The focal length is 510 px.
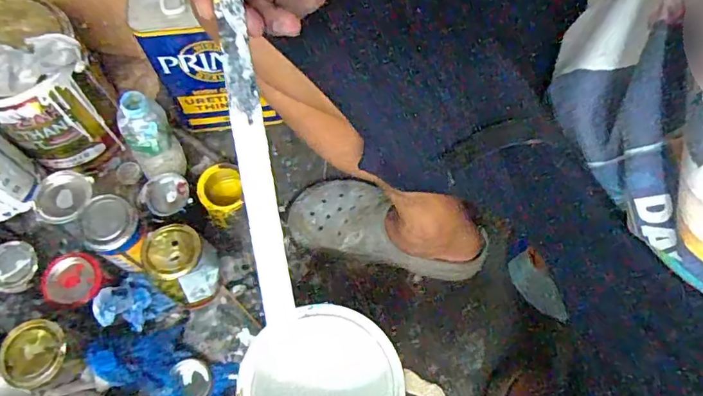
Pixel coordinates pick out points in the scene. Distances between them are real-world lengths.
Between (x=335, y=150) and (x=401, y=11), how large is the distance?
0.164 metres

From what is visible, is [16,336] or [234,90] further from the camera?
[16,336]

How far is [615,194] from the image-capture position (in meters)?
0.342

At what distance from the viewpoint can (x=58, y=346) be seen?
571 millimetres

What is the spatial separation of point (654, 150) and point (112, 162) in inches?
29.67

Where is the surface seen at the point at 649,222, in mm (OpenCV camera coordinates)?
(183, 15, 311)

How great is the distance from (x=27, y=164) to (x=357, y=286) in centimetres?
48.6

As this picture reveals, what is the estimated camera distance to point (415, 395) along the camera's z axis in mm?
695

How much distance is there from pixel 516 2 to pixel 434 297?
449 millimetres

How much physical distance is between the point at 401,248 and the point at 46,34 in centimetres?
51.5

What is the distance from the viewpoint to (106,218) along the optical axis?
627 millimetres

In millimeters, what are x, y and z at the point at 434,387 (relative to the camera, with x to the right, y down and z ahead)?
(114, 261, 695)

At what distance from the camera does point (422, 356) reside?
0.711 m

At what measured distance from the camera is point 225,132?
2.708 feet

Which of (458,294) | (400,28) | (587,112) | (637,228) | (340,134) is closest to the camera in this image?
(637,228)

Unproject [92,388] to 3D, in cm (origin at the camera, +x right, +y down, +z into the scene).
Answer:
(-31.1, 22.9, 60.7)

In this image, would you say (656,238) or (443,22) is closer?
(656,238)

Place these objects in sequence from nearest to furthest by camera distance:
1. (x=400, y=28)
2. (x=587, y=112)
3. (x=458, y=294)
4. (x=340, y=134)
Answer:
(x=587, y=112) < (x=400, y=28) < (x=340, y=134) < (x=458, y=294)

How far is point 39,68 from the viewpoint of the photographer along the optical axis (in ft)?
1.923

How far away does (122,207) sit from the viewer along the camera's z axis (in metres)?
0.639

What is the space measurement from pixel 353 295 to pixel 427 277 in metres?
0.111

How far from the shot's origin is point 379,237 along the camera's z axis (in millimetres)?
671

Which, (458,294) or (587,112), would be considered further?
(458,294)
